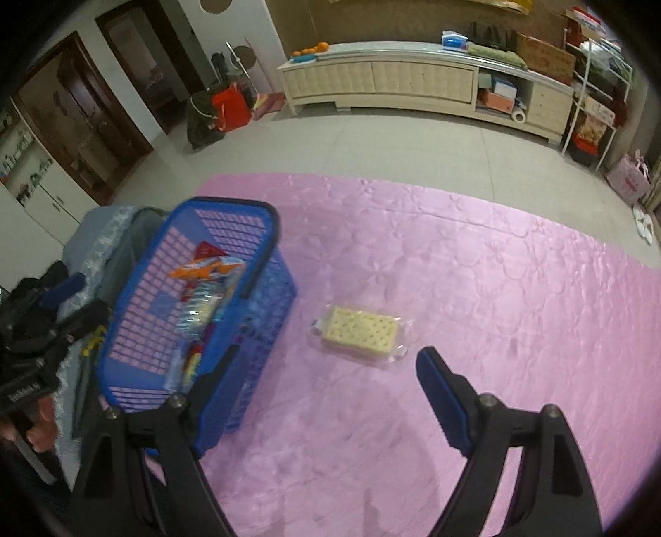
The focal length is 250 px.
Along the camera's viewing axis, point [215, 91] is 1.3 metres out.
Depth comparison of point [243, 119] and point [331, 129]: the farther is point [243, 119].
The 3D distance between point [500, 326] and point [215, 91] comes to 2.0 metres.
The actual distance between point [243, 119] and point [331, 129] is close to 0.8 metres.
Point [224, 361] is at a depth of 0.1 metres.
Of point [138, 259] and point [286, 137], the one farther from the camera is point [286, 137].
